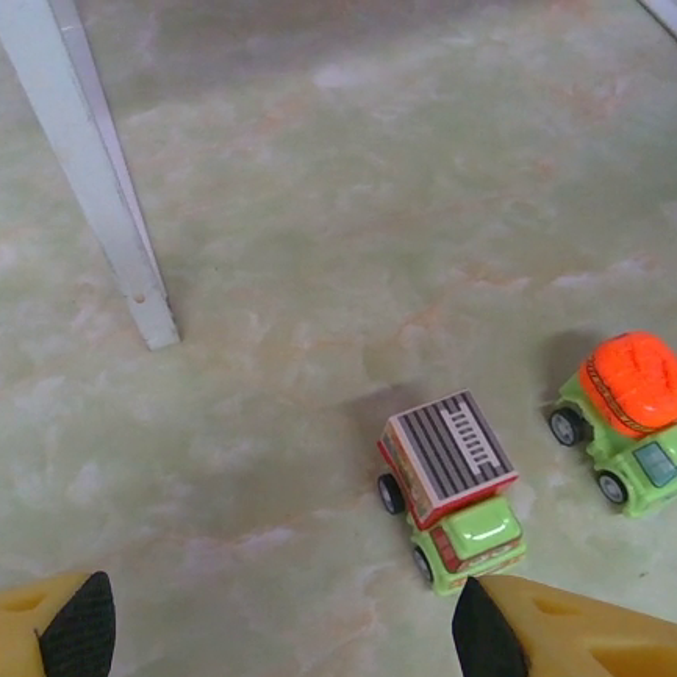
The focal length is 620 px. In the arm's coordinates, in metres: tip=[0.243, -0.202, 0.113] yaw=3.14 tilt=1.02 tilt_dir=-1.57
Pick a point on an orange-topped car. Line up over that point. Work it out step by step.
Orange-topped car: at (637, 419)
Going straight down, the gripper lands at: (292, 637)
Error right in the image ~ 0.100 m
Error up in the image ~ 0.055 m
Image right, in the arm's axes = (cos(yaw), sin(yaw)) = (cos(3.14), sin(3.14)) = (-1.000, 0.002)
Image up, in the arm's axes = (-sin(yaw), cos(yaw)) = (-0.002, -1.000)
Move = error right * image right + error up * image up = 0.100 * (-1.000, 0.002) + 0.055 * (-0.002, -1.000) = (-0.100, -0.055) m
Target = tip + move = (0.243, -0.202) + (-0.100, -0.055) = (0.143, -0.257) m
Distance to move = sqrt((-0.100)**2 + (-0.055)**2) = 0.114 m
Lined up before moving (within 0.02 m)? 0.114 >= 0.02, so no
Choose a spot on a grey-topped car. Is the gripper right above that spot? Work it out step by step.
Grey-topped car: at (452, 487)
Going straight down, the gripper lands at: (292, 637)
Error right in the image ~ 0.043 m
Error up in the image ~ 0.034 m
Image right, in the arm's axes = (cos(yaw), sin(yaw)) = (cos(3.14), sin(3.14)) = (-1.000, 0.002)
Image up, in the arm's axes = (-sin(yaw), cos(yaw)) = (-0.002, -1.000)
Move = error right * image right + error up * image up = 0.043 * (-1.000, 0.002) + 0.034 * (-0.002, -1.000) = (-0.043, -0.034) m
Target = tip + move = (0.243, -0.202) + (-0.043, -0.034) = (0.200, -0.236) m
Distance to move = sqrt((-0.043)**2 + (-0.034)**2) = 0.055 m
Lined up (within 0.02 m)? 0.055 >= 0.02, so no
